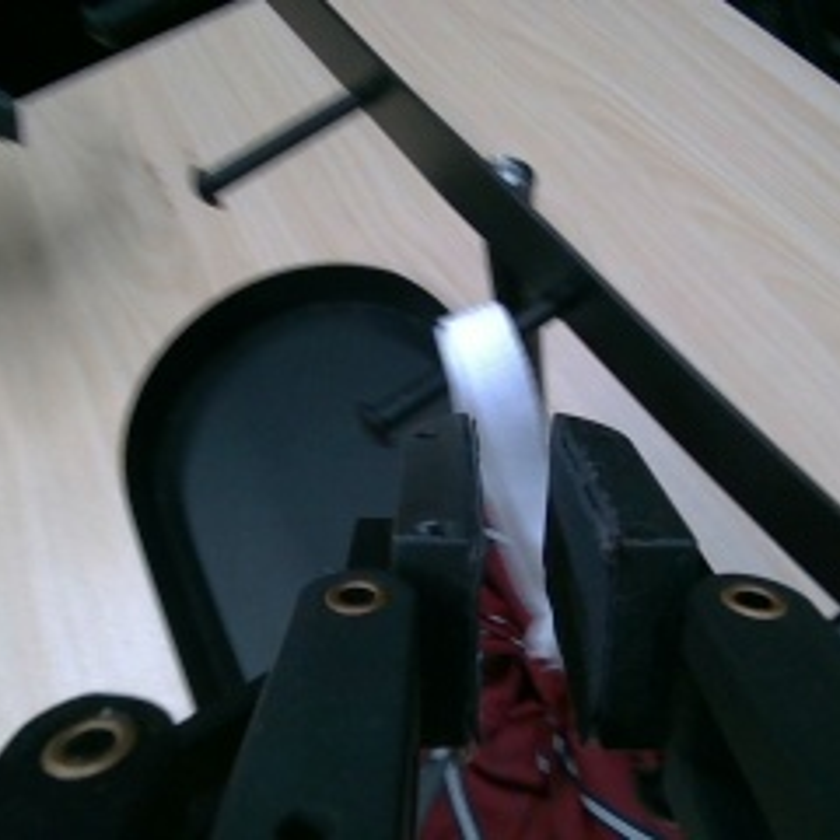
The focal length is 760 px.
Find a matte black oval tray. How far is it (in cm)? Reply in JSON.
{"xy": [260, 470], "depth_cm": 33.0}
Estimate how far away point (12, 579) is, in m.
0.33
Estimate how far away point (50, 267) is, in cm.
41.7
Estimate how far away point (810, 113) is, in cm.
38.3
